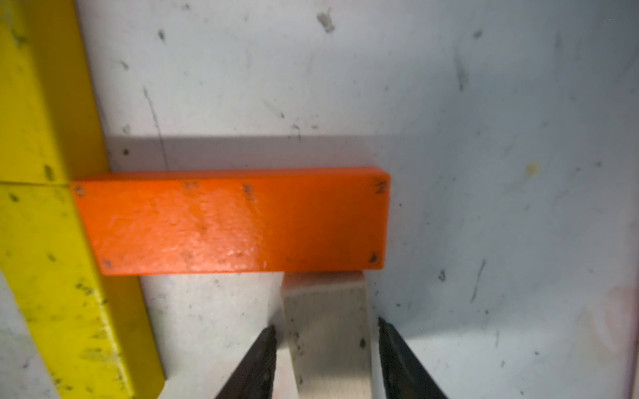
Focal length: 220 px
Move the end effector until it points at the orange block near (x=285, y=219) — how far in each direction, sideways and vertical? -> 1.1 centimetres left; 5.5 centimetres up
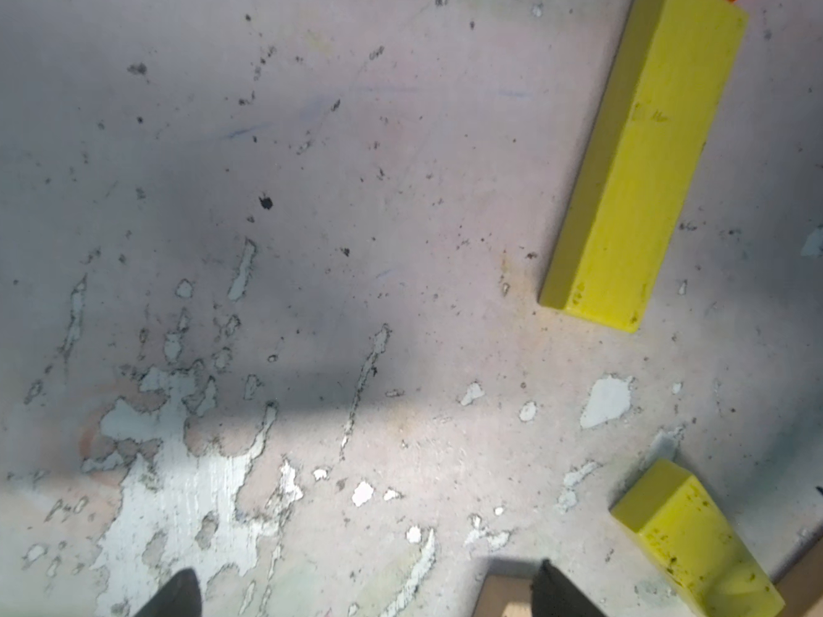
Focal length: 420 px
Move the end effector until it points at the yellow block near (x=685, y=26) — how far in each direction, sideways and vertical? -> 8.7 centimetres right; 10.8 centimetres up
